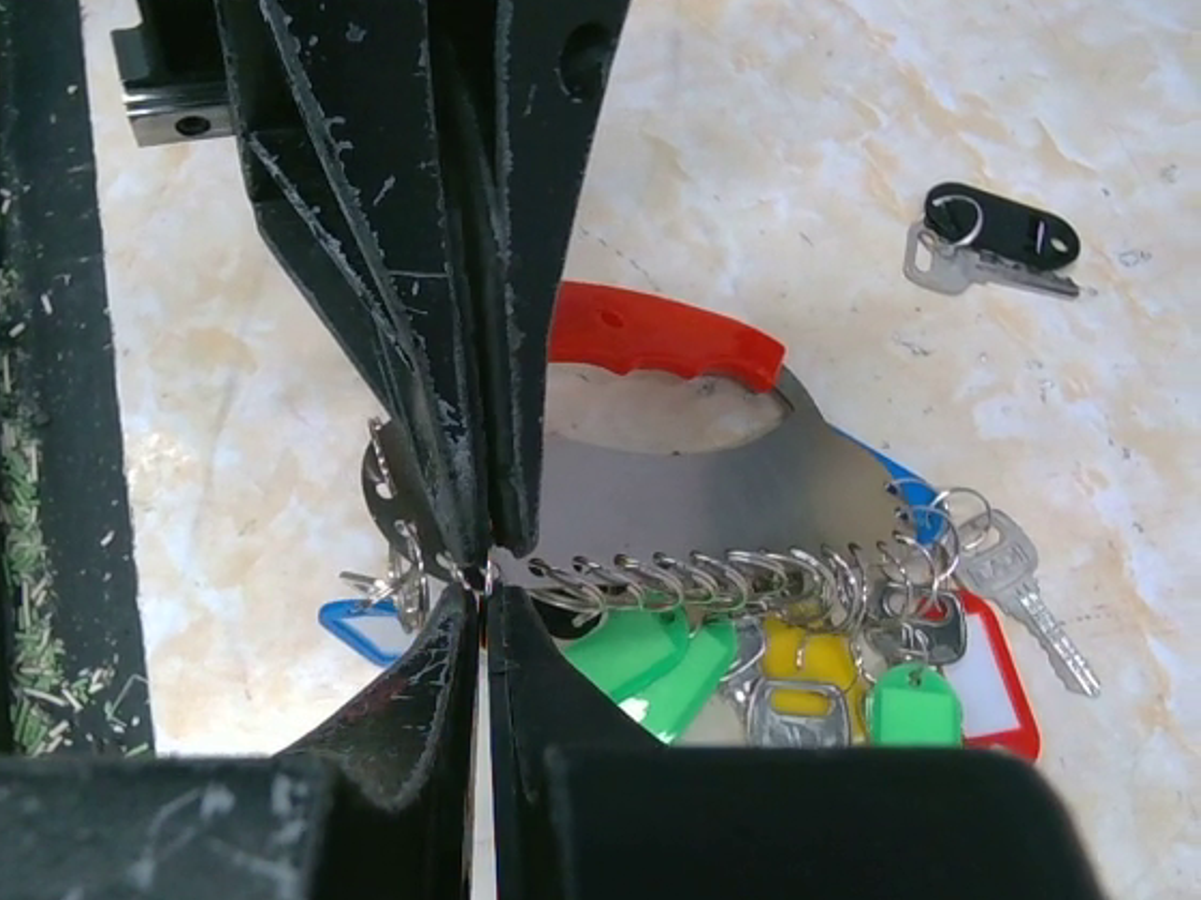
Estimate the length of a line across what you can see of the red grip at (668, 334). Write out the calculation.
Real size ≈ 2.0 cm
Endpoints: (663, 369), (674, 301)
Apparent size = √((674 - 663)² + (369 - 301)²) = 69 px
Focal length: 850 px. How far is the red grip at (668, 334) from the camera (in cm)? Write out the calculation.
Depth = focal length × real size / apparent size = 850 × 2.0 / 69 = 24.6 cm
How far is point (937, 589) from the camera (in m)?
0.219
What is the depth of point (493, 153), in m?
0.111
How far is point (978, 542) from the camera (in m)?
0.228
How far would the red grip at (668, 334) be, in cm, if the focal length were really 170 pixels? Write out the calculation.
Depth = focal length × real size / apparent size = 170 × 2.0 / 69 = 4.9 cm
